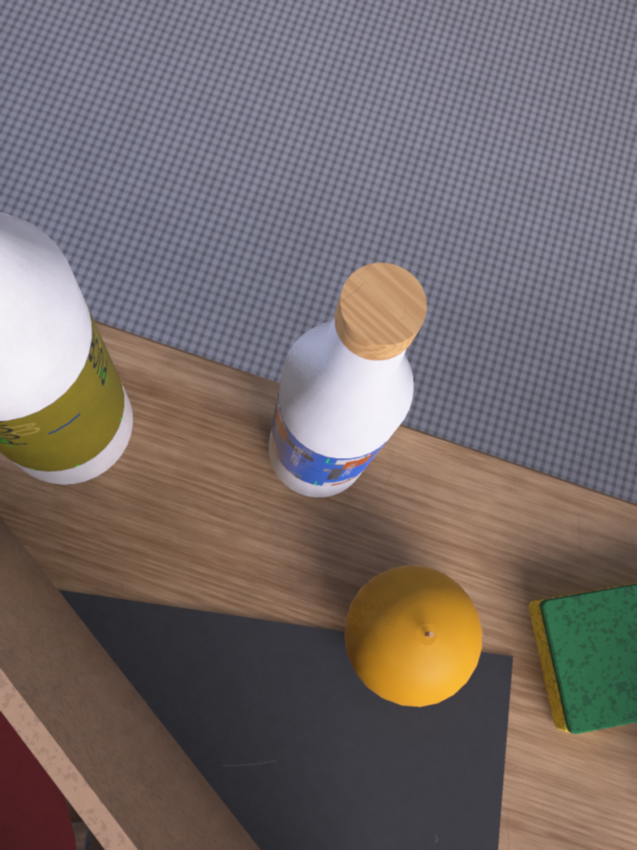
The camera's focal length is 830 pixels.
<question>If I'm looking through this camera, how far away is point 397,207?
A: 125.8 centimetres
B: 253.0 centimetres</question>
<answer>A: 125.8 centimetres</answer>
<question>Distance of the bottle at 347,383 from the lens?
A: 98.4 centimetres
B: 56.6 centimetres
C: 32.6 centimetres
D: 171.1 centimetres</question>
<answer>C: 32.6 centimetres</answer>
<question>What is the distance between the camera and point 385,636?
A: 237.6 centimetres
B: 133.4 centimetres
C: 42.1 centimetres
D: 74.9 centimetres</question>
<answer>C: 42.1 centimetres</answer>
<question>Distance from point 544,436 to the bottle at 347,383?
A: 28.3 centimetres
B: 166.5 centimetres
C: 92.2 centimetres
D: 51.1 centimetres</question>
<answer>C: 92.2 centimetres</answer>
<question>Determine whether point 70,405 or point 544,436 is closer to the camera.
A: point 544,436
B: point 70,405</question>
<answer>B: point 70,405</answer>
<question>Who is nearer to the camera, point 629,638 or point 42,612?
A: point 42,612
B: point 629,638</question>
<answer>A: point 42,612</answer>
